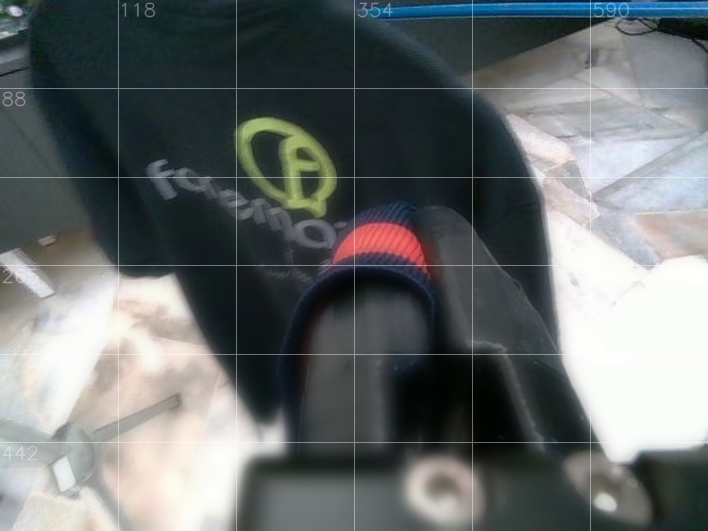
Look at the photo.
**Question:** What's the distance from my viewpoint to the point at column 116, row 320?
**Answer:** About 42.5 inches.

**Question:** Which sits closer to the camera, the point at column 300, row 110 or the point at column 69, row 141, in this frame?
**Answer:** The point at column 300, row 110 is nearer.

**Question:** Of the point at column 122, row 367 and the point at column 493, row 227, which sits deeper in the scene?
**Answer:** The farther one is the point at column 122, row 367.

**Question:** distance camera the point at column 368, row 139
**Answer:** It's about 9.4 inches away.

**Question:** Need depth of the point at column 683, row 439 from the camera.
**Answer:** About 29.9 inches from the camera.

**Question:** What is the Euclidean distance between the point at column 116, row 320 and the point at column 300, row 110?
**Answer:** It's about 40.1 inches.

